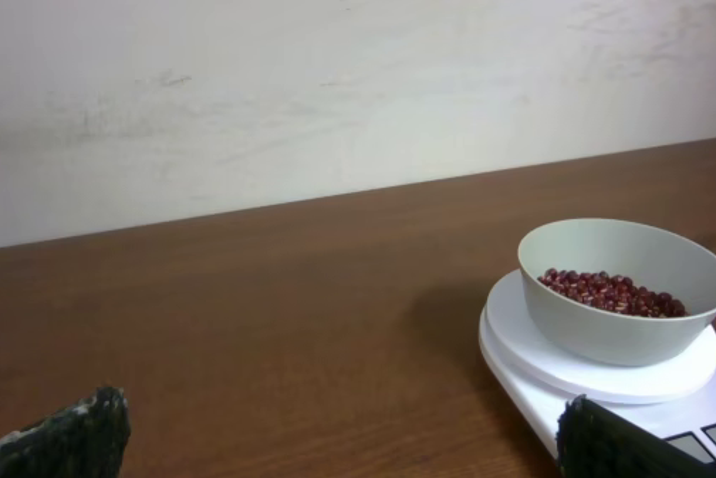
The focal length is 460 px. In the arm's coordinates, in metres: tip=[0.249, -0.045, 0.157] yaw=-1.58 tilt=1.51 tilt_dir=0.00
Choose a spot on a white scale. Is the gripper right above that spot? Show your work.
White scale: pixel (702, 399)
Where the gripper would land: below the picture
Offset right in the picture ≈ 0.197 m
Offset up in the picture ≈ 0.130 m
Picture right, in the arm's axes = (cos(yaw), sin(yaw)) = (cos(-1.58), sin(-1.58)) = (-0.009, -1.000)
Picture up, in the arm's axes = (-sin(yaw), cos(yaw)) = (1.000, -0.009)
Move = offset right × picture right + offset up × picture up = 0.197 × (-0.009, -1.000) + 0.130 × (1.000, -0.009) = (0.128, -0.198) m
Goal = tip + move = (0.249, -0.045) + (0.128, -0.198) = (0.377, -0.243) m
Length of the move = √(0.128² + (-0.198)²) = 0.236 m
Lined up (within 0.02 m)? 0.236 ≥ 0.02, so no
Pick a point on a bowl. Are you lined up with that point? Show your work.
Bowl: pixel (624, 248)
Where the gripper would land: below the picture
Offset right in the picture ≈ 0.190 m
Offset up in the picture ≈ 0.229 m
Picture right, in the arm's axes = (cos(yaw), sin(yaw)) = (cos(-1.58), sin(-1.58)) = (-0.009, -1.000)
Picture up, in the arm's axes = (-sin(yaw), cos(yaw)) = (1.000, -0.009)
Move = offset right × picture right + offset up × picture up = 0.190 × (-0.009, -1.000) + 0.229 × (1.000, -0.009) = (0.227, -0.192) m
Goal = tip + move = (0.249, -0.045) + (0.227, -0.192) = (0.476, -0.237) m
Length of the move = √(0.227² + (-0.192)²) = 0.297 m
Lined up (within 0.02 m)? 0.297 ≥ 0.02, so no
